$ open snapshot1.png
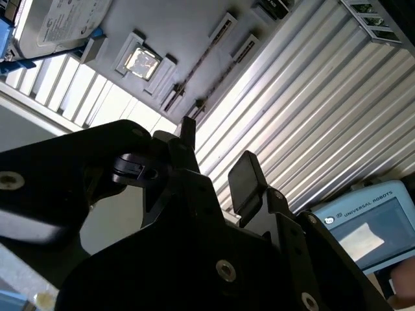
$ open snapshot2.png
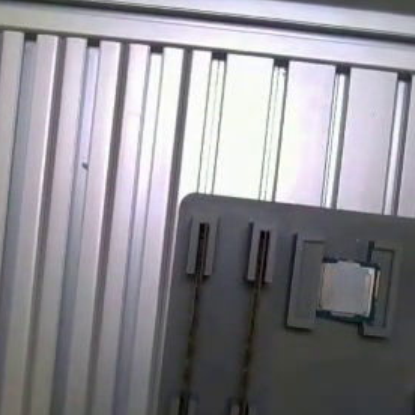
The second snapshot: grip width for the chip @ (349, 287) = 0.032 m
